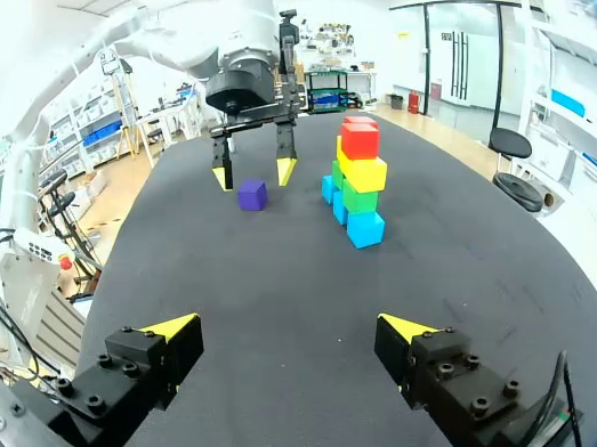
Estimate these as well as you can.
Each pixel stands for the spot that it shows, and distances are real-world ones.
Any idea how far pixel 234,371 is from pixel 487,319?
9.1 inches

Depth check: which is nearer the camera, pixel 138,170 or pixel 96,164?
pixel 138,170

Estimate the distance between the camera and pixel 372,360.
6.2 inches

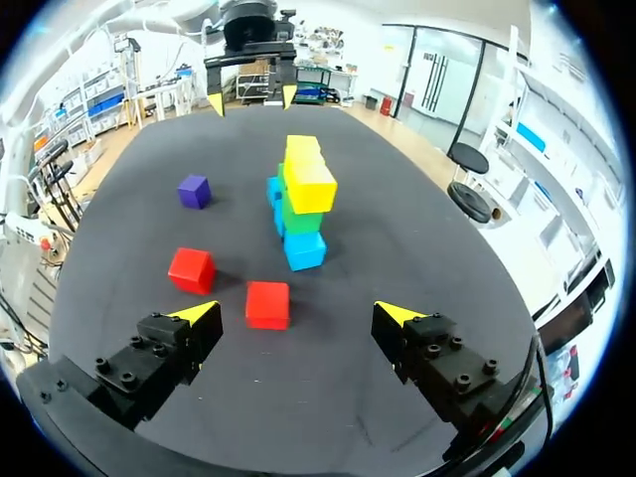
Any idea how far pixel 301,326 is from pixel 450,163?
138.1 inches

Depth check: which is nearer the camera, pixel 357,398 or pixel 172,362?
pixel 172,362

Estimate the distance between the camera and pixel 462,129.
99.9 inches

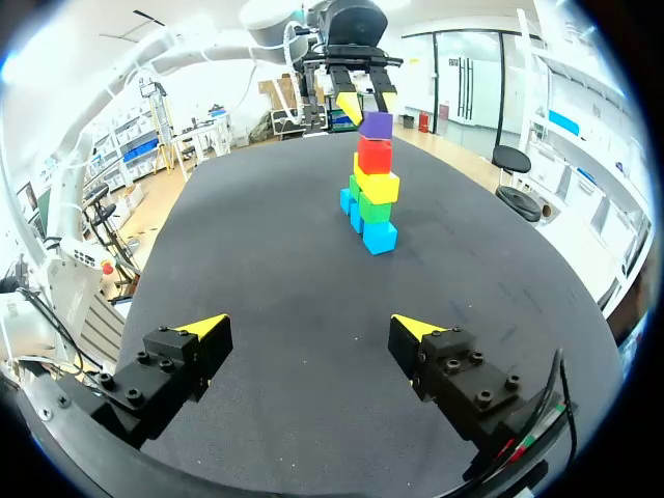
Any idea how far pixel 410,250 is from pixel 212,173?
20.8 inches

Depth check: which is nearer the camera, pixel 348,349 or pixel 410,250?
pixel 348,349

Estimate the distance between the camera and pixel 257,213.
13.7 inches

